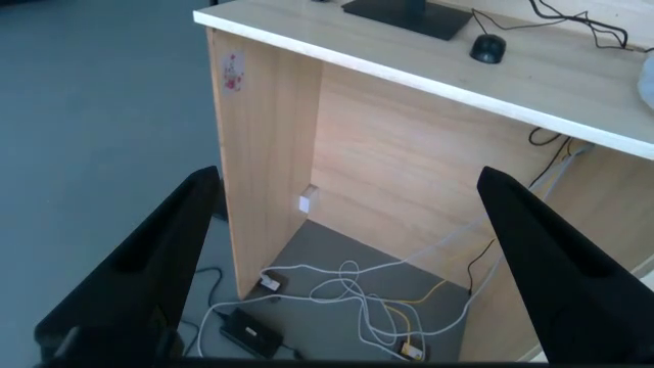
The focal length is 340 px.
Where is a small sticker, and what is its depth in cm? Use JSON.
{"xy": [232, 60], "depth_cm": 63.4}
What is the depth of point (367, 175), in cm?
118.2
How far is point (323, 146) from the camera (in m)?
1.178
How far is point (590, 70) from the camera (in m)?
0.560
